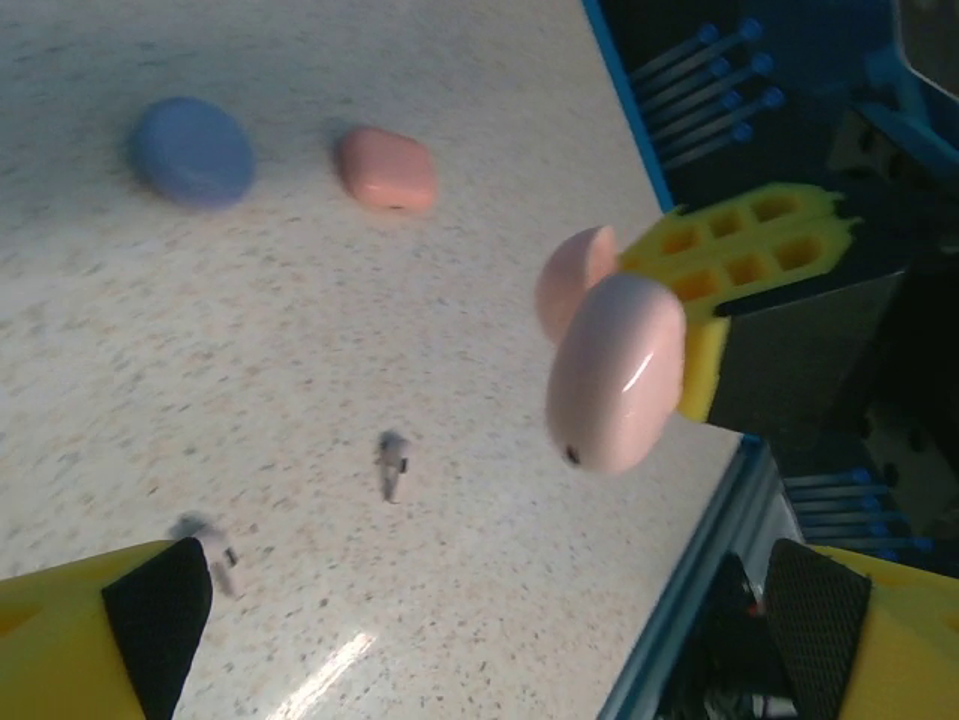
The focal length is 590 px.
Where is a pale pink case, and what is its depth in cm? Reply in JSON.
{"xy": [387, 171], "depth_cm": 32.1}
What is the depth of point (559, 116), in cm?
52.4
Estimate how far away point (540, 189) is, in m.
0.47
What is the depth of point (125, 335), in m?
0.23
